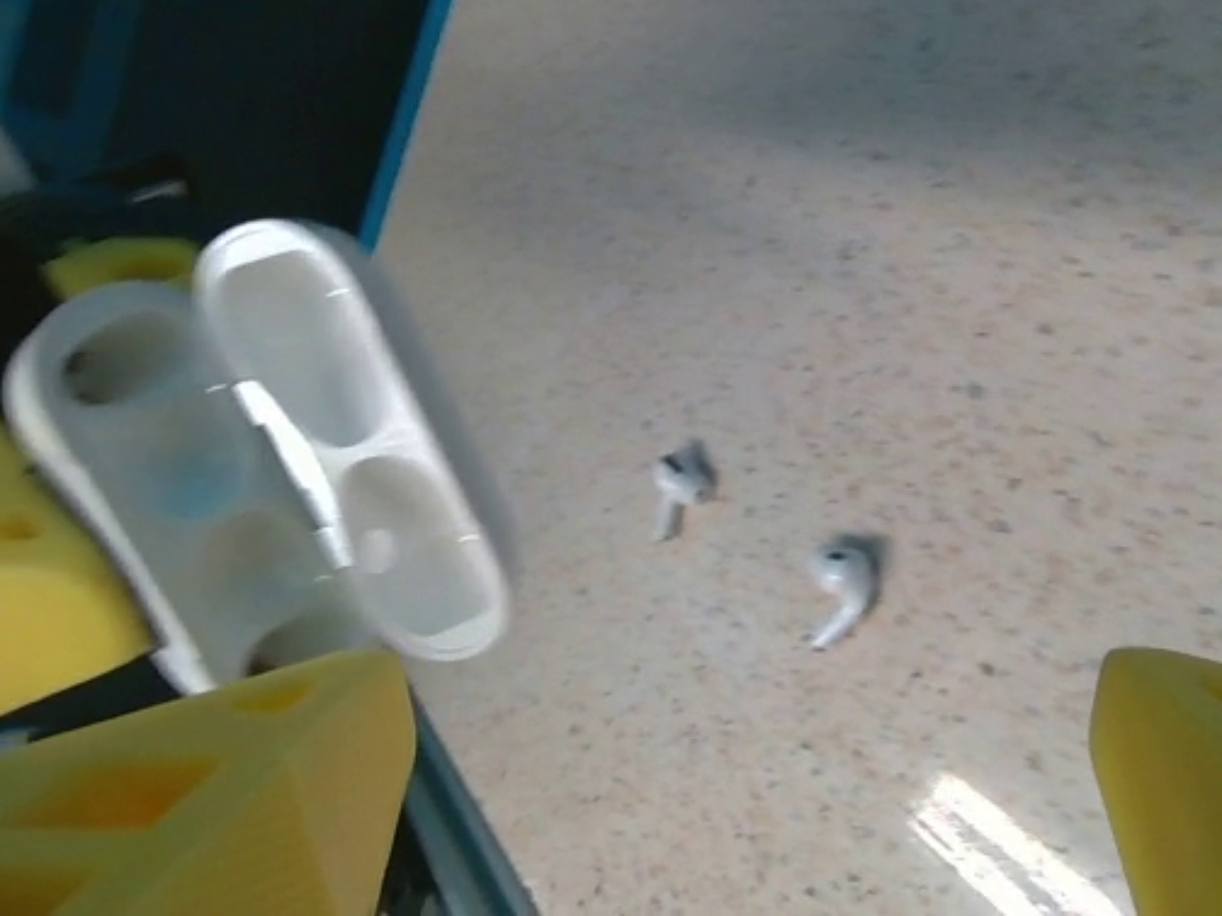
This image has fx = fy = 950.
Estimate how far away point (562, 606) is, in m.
0.401
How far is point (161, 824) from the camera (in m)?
0.060
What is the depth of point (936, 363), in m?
0.279
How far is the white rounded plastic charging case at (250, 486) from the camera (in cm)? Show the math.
True size ≈ 4.0 cm
Edge pixels: (111, 549), (424, 410)
Size in the image = √((424 − 111)² + (549 − 410)²) = 342 px
Depth = focal length × true size ÷ size in the image = 950 × 4.0 ÷ 342 = 11.1 cm
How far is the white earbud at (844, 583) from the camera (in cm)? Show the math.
True size ≈ 2.6 cm
Edge pixels: (844, 545), (844, 635)
Size in the image = 635 − 545 = 90 px
Depth = focal length × true size ÷ size in the image = 950 × 2.6 ÷ 90 = 27.4 cm
